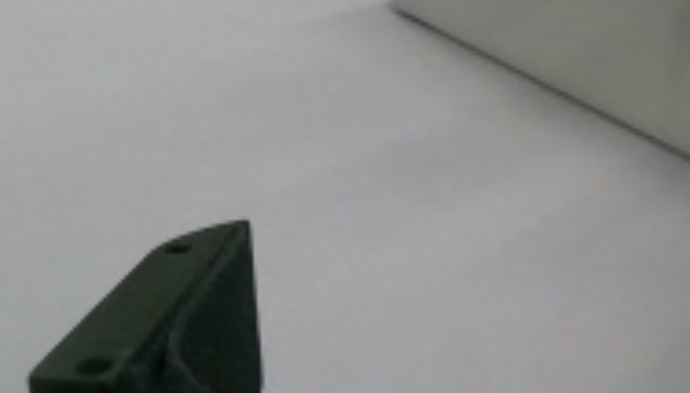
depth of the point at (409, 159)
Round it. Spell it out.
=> thirty-five centimetres
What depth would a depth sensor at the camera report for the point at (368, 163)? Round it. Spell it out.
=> thirty-five centimetres
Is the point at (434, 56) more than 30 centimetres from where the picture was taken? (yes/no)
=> yes
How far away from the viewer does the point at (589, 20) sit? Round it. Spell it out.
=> forty centimetres
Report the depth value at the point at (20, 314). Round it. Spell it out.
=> twenty-five centimetres
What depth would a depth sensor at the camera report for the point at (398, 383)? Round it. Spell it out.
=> twenty-four centimetres
